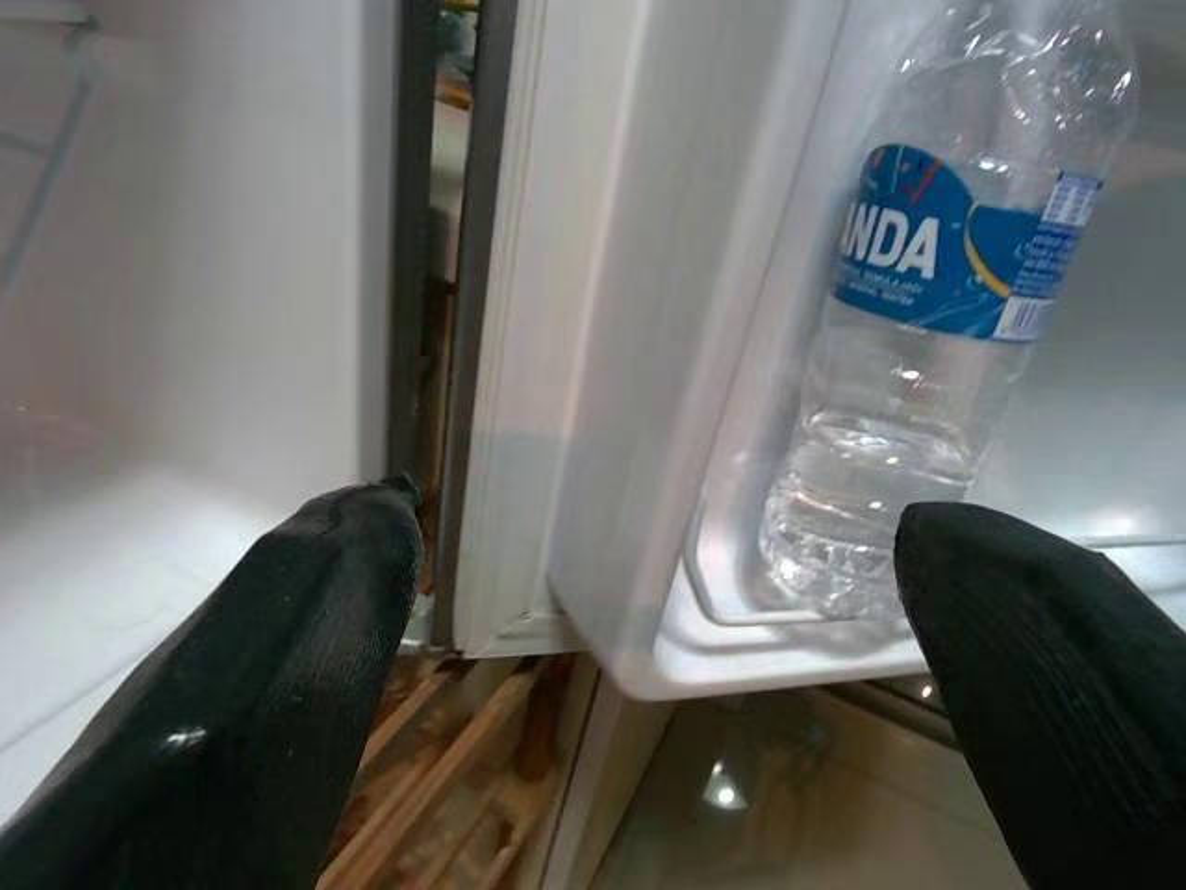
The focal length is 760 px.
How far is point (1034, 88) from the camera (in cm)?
19.2
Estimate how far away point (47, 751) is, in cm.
21.4
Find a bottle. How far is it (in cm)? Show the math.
Location: (1007, 115)
Edge pixels: (840, 252), (1037, 336)
Span in the image = sqrt((1037 - 840)^2 + (336 - 252)^2) = 214 px
Real span ≈ 5.9 cm
Distance = focal length * real span / span in the image = 760 * 5.9 / 214 = 21.0 cm
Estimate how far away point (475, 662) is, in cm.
31.9
